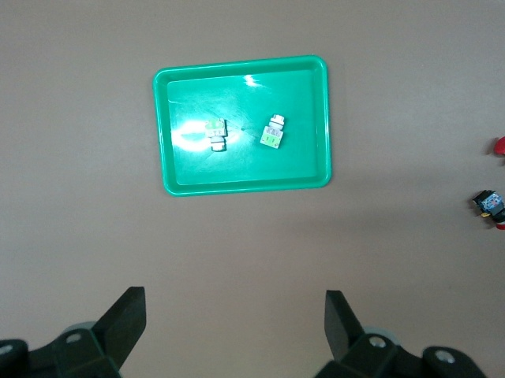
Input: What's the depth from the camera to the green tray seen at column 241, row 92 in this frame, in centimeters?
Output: 61.4 centimeters
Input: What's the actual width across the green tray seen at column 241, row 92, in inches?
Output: 13.2 inches
